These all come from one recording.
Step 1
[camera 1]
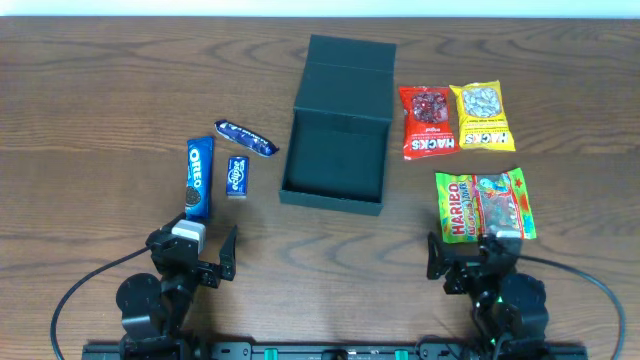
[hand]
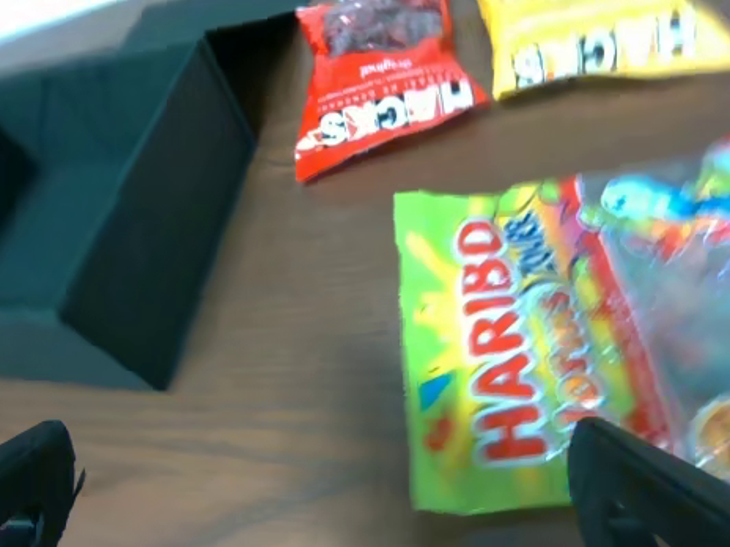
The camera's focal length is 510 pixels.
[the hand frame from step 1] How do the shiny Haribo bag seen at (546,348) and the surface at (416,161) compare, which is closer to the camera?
I'd say the shiny Haribo bag seen at (546,348).

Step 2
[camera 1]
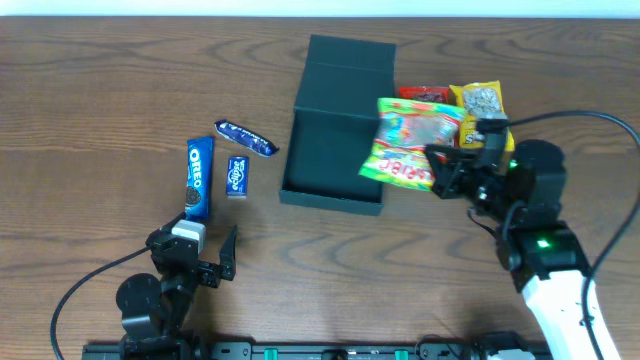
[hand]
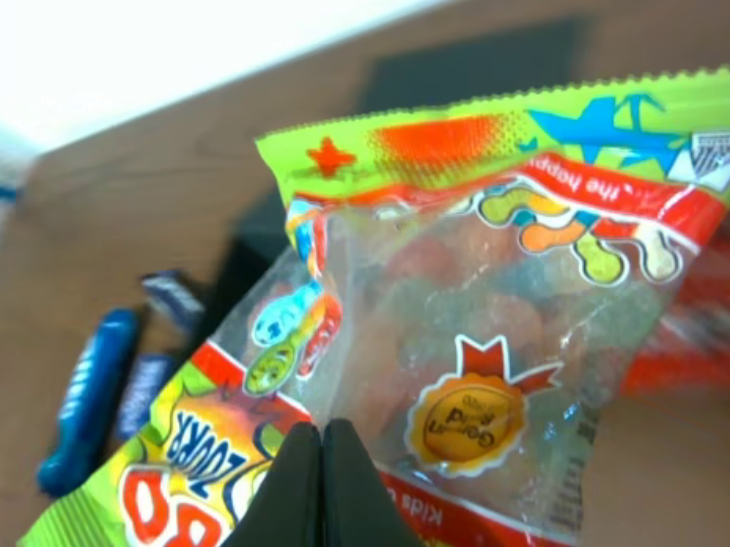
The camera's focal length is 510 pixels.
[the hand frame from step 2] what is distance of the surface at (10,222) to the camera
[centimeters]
The surface at (10,222) sits about 84.9 cm away.

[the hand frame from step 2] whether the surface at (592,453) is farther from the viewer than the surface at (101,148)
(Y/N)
N

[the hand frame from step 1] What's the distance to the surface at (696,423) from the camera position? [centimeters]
Approximately 17.1 cm.

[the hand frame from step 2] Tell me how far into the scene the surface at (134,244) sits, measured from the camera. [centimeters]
59.1 cm, roughly.

